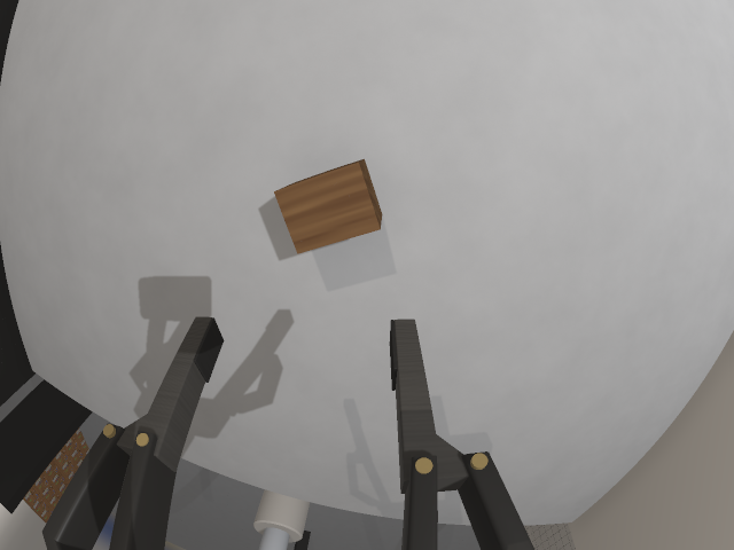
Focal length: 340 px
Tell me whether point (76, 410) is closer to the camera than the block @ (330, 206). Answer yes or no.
no
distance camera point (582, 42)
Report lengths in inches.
7.5 inches
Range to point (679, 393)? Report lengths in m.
0.318 metres
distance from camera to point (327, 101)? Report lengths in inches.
9.0 inches
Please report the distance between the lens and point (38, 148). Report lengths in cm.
24.8 centimetres
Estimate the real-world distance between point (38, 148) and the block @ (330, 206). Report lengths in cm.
39.1 centimetres
